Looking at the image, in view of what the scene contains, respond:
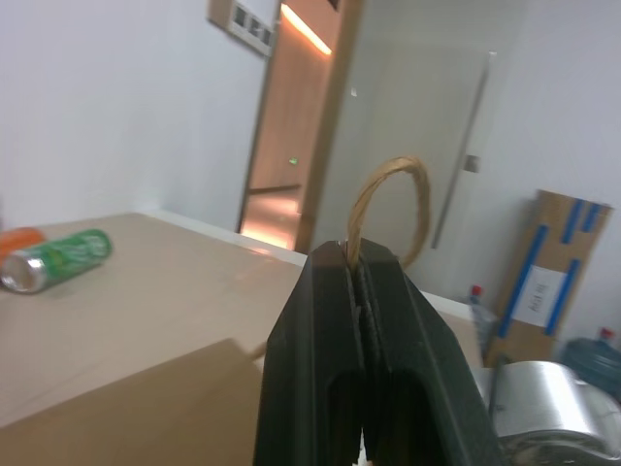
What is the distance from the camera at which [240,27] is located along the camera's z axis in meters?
1.011

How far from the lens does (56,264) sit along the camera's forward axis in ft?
1.538

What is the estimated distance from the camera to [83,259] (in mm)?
515

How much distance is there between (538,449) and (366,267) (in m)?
0.220

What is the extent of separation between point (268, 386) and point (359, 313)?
0.064 feet

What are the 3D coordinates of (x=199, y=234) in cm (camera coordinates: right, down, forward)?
(-24.3, 0.4, 83.4)

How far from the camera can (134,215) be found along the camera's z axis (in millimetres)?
852

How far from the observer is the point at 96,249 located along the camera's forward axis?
1.780ft

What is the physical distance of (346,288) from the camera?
0.226 feet

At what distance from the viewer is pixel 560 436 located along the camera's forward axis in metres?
0.213

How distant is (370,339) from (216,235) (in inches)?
32.25

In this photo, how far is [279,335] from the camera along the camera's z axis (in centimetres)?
6.5

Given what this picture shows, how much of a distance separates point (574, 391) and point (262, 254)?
0.634 meters

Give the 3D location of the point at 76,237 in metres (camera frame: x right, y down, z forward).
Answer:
(-0.325, 0.007, 0.524)

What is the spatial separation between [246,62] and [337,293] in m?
1.168

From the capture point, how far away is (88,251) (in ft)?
1.732

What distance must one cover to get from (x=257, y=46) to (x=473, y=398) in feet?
3.996

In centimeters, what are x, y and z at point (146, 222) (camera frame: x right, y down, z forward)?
(-35.6, -2.1, 82.3)
